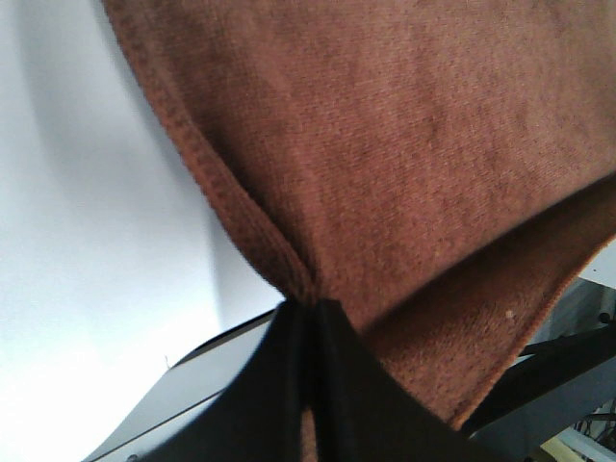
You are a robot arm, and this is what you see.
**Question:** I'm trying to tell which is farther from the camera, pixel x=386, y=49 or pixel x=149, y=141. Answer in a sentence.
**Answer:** Pixel x=386, y=49, it's more distant.

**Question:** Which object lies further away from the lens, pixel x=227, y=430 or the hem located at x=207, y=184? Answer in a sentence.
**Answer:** The more distant is the hem located at x=207, y=184.

